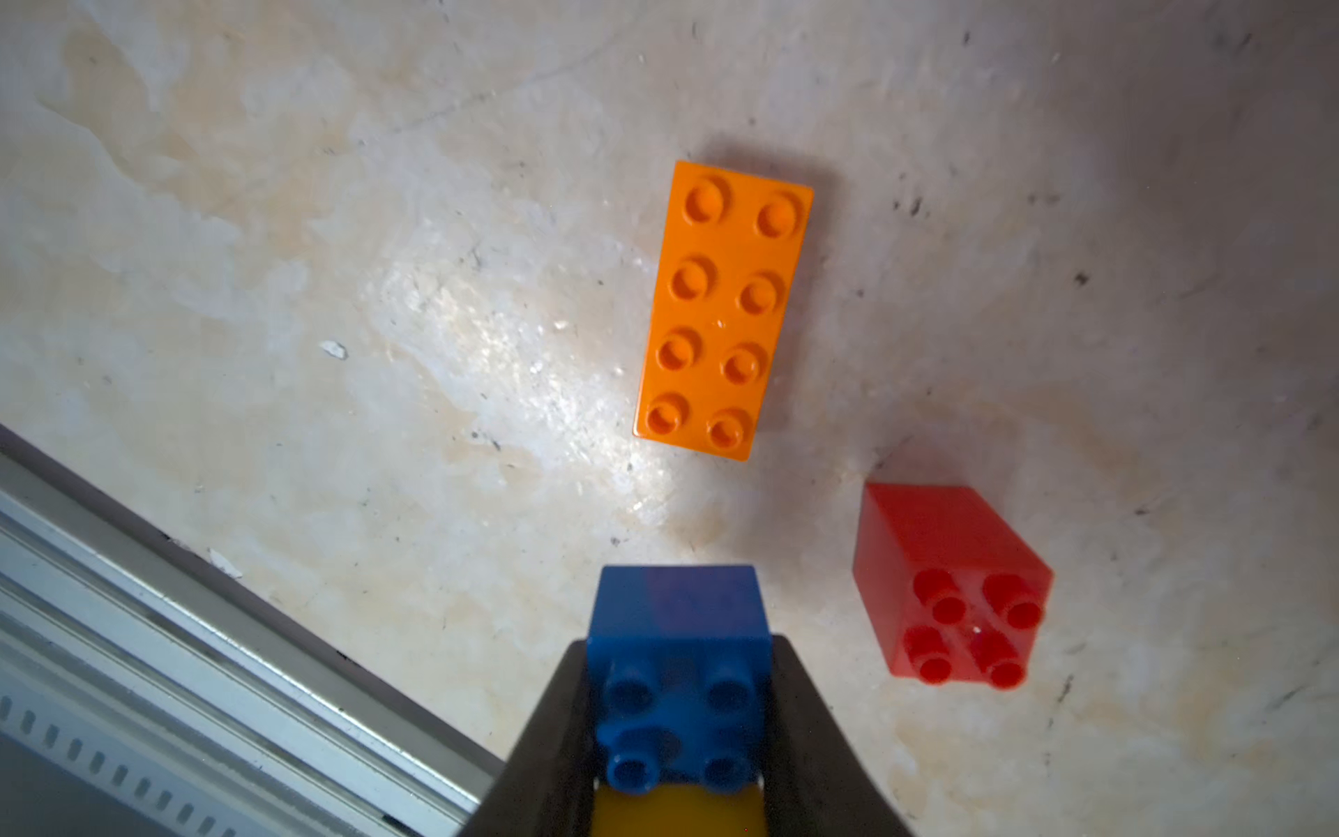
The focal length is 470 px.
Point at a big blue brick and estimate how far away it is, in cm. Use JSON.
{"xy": [681, 640], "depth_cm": 7.6}
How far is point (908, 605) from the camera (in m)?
0.11
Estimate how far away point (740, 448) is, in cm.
12.3
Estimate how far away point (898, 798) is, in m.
0.19
